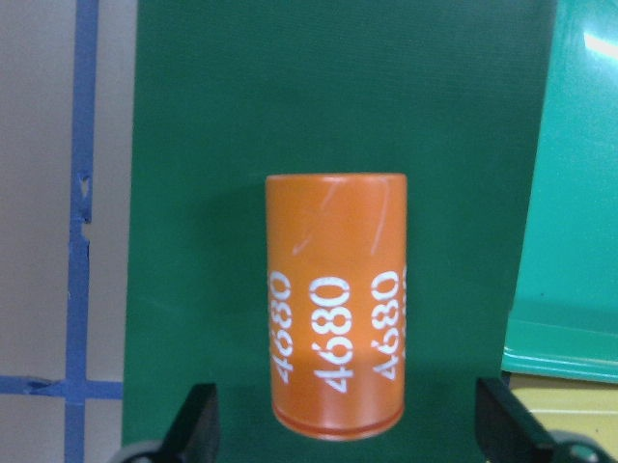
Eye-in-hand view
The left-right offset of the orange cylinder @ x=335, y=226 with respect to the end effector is 0.005 meters to the left.
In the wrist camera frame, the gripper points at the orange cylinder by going up.
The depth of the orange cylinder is 0.126 meters.
